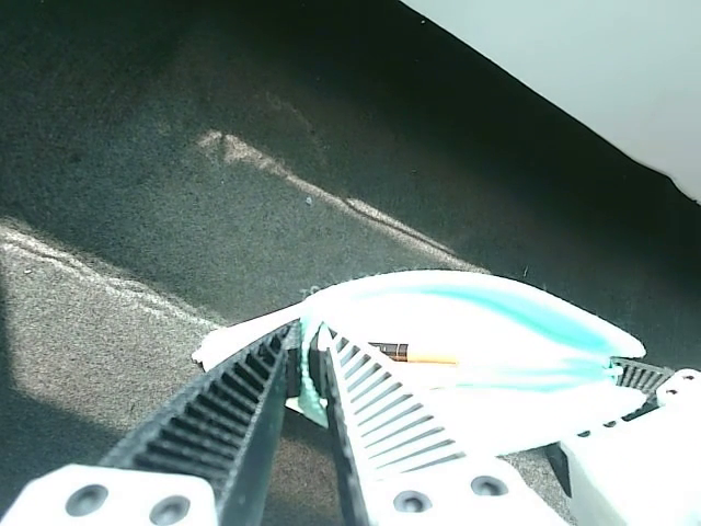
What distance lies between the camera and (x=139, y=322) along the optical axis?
0.286 m

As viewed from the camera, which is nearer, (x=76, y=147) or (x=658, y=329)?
(x=76, y=147)

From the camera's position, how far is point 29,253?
0.893 ft

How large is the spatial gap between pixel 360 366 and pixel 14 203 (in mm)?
249

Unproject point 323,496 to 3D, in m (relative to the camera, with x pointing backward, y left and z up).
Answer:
(-0.305, 0.017, -0.143)

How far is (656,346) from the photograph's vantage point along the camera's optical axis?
0.406 metres

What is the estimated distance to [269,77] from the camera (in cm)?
33.0

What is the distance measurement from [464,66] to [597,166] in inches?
5.52

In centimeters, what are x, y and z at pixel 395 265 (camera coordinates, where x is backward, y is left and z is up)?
(-34.2, -3.1, -0.1)

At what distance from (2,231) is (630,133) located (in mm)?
449

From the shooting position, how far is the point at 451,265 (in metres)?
0.357

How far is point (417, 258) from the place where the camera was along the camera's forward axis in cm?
34.9

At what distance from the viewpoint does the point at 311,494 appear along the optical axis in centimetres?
30.4

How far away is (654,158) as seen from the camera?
423mm

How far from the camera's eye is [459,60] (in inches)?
15.01

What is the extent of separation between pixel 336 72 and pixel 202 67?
0.091m

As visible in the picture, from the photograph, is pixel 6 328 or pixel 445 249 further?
pixel 445 249

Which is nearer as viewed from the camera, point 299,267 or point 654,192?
point 299,267

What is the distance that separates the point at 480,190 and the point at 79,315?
279 mm

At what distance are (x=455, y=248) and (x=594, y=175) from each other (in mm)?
149

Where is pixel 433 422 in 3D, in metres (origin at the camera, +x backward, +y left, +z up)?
(-0.097, -0.016, -0.031)
